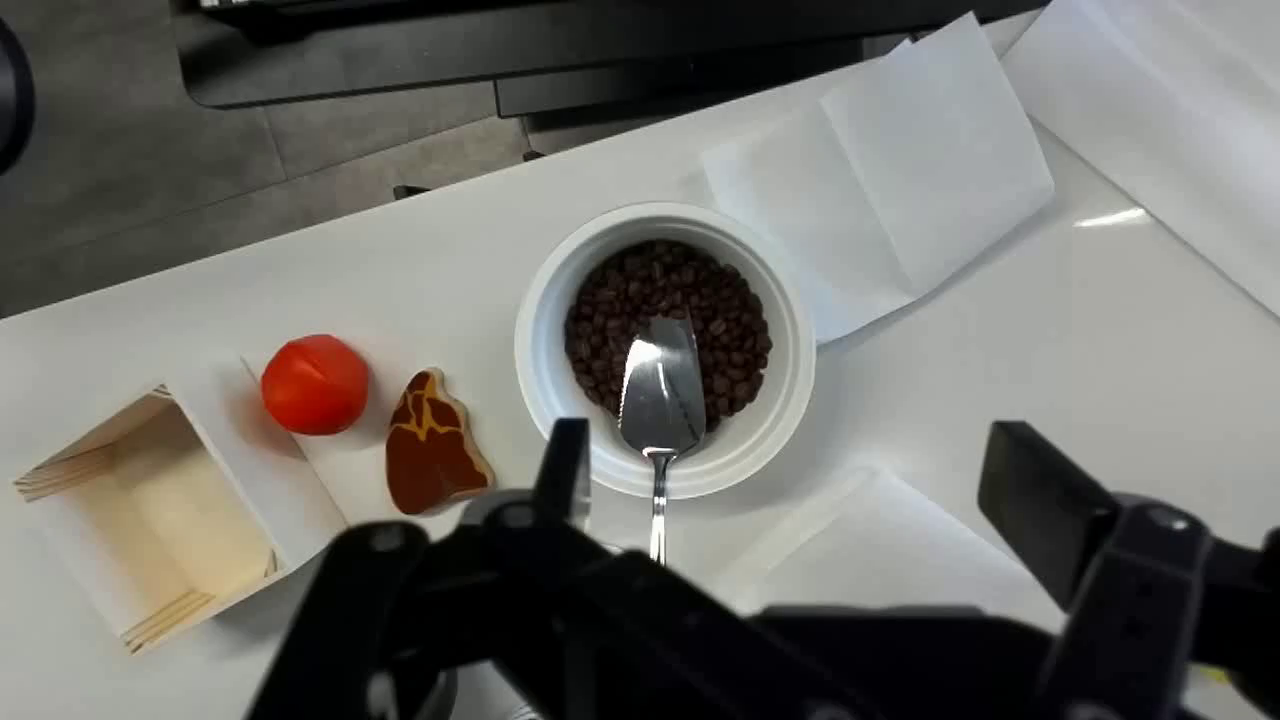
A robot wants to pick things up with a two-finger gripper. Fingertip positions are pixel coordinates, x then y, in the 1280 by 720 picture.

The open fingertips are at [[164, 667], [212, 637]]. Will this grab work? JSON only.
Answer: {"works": false, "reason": "slips"}

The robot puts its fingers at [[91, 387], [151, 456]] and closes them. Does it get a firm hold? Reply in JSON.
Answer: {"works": true}

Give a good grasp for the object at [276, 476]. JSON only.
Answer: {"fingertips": [[116, 385], [150, 442]]}

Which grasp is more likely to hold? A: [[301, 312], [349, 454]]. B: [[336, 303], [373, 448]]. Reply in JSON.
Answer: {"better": "A", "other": "slips"}

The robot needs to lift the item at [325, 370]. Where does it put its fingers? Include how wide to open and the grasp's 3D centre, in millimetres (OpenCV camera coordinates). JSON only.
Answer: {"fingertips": [[295, 322], [353, 444]], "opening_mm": 80, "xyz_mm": [-192, 13, 440]}

